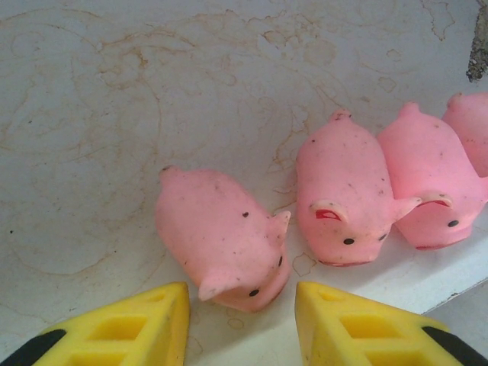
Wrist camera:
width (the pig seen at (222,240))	0.04m
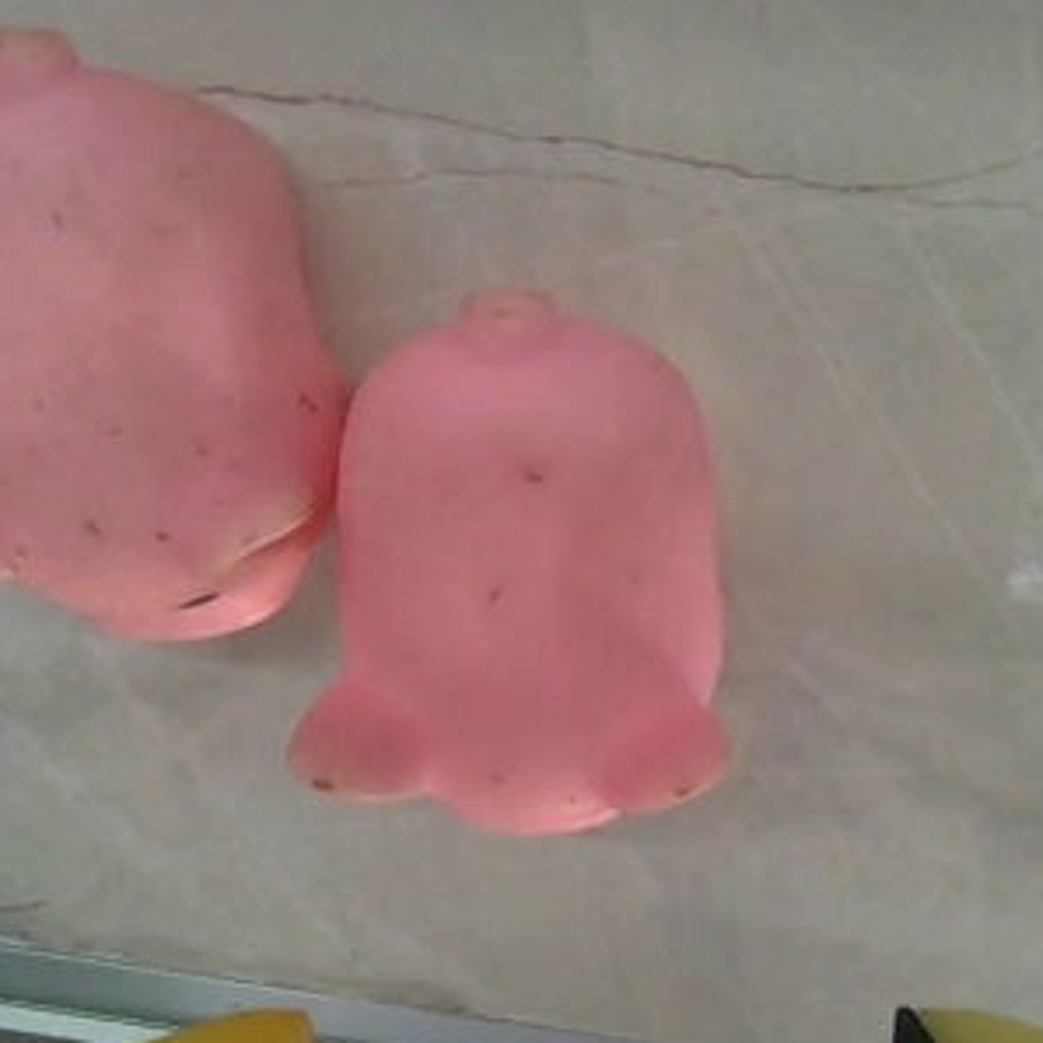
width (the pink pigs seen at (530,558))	0.03m
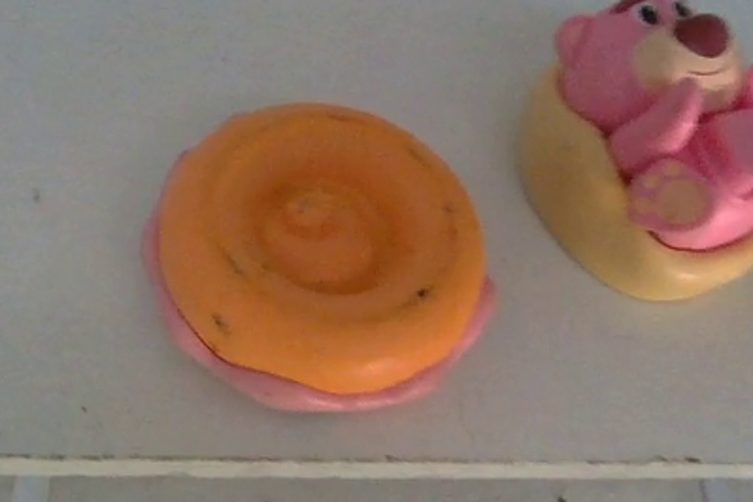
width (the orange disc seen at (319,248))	0.06m
